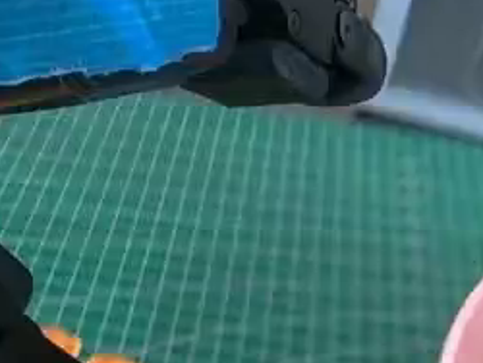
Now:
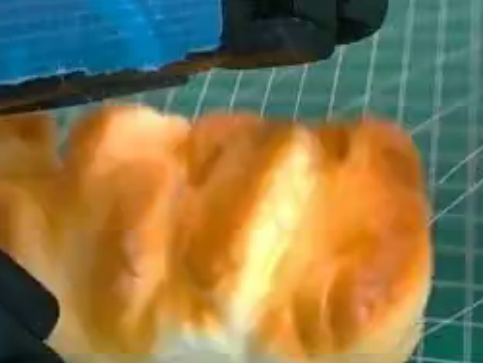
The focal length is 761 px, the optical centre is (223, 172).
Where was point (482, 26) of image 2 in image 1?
out of view
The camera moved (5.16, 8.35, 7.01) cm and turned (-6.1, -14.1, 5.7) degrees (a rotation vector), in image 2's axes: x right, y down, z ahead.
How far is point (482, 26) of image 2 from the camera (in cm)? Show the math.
In image 1: out of view, so can't triangulate
Depth ≈ 22.3 cm
